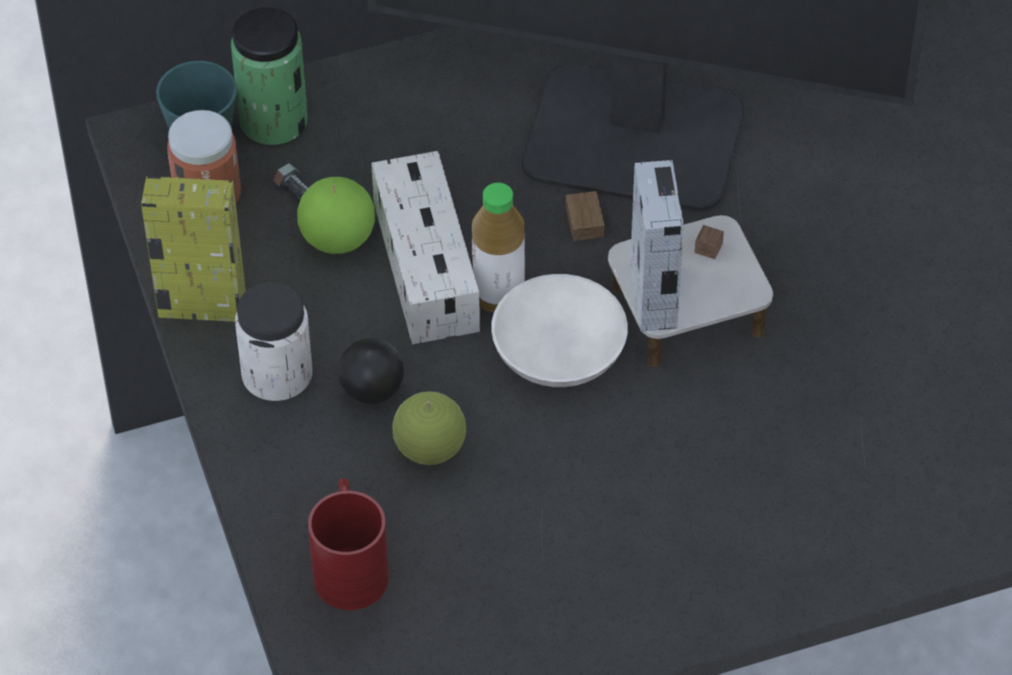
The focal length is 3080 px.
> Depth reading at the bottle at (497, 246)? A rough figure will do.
approx. 3.1 m
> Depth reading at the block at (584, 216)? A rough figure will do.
approx. 3.3 m
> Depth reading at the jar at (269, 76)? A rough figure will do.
approx. 3.3 m
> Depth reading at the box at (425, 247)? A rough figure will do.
approx. 3.2 m
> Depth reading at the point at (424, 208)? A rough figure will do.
approx. 3.2 m
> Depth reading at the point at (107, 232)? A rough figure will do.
approx. 3.8 m
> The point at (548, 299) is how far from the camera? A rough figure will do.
approx. 3.2 m
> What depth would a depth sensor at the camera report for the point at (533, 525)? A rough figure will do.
approx. 3.0 m
